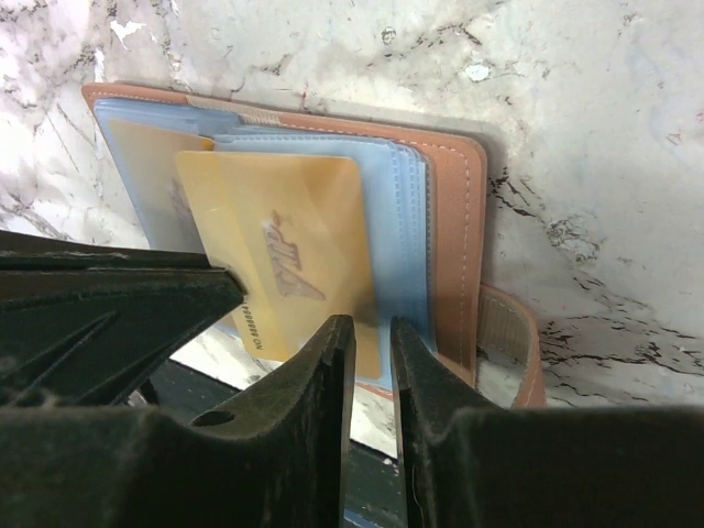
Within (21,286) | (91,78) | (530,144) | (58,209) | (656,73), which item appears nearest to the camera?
(656,73)

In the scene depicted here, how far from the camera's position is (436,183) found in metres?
0.112

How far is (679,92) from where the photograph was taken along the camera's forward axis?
0.260ft

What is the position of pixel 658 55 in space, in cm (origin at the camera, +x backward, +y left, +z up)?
(-7.9, -5.3, 3.6)

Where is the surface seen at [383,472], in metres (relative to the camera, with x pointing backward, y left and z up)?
(-0.215, -0.015, -0.095)

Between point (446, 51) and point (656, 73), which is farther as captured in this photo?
point (446, 51)

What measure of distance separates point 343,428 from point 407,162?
2.74 inches

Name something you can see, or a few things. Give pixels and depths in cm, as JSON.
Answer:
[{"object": "gold VIP card", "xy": [284, 253], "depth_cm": 15.1}]

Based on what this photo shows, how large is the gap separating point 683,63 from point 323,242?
0.094 m

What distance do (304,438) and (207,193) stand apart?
4.00 inches

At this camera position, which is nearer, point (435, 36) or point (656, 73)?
point (656, 73)

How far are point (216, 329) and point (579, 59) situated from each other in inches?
8.06

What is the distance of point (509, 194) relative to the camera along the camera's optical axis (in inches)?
4.30

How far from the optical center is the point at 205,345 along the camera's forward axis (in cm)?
26.2

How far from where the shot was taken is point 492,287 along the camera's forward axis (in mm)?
125

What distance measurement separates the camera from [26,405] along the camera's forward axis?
0.478 feet

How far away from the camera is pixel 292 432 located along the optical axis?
6.6cm

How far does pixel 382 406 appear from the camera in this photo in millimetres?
187
